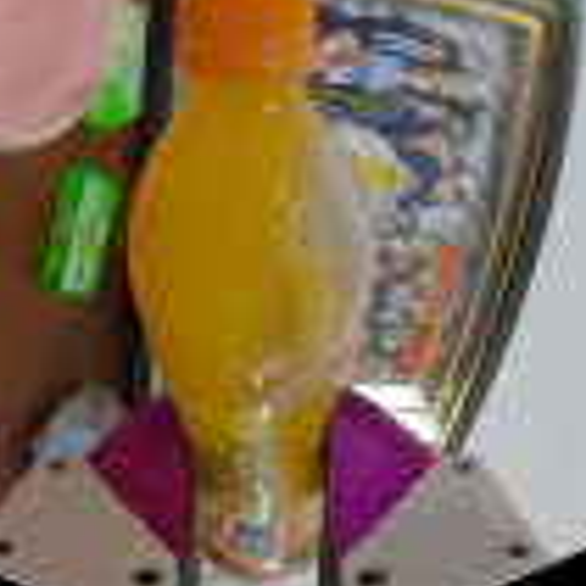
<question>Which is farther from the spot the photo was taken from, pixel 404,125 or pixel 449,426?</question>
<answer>Pixel 449,426.</answer>
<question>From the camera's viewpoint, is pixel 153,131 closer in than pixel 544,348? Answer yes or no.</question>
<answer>Yes.</answer>
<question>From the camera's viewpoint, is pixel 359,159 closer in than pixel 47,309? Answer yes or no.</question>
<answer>No.</answer>
